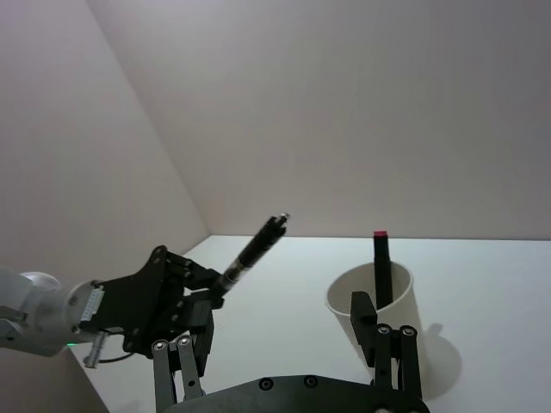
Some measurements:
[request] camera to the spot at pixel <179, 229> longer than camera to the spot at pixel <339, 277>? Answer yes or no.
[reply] yes
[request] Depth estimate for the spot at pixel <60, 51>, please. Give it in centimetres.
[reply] approximately 78.5 cm
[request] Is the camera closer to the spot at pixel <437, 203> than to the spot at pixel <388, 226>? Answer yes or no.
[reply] yes
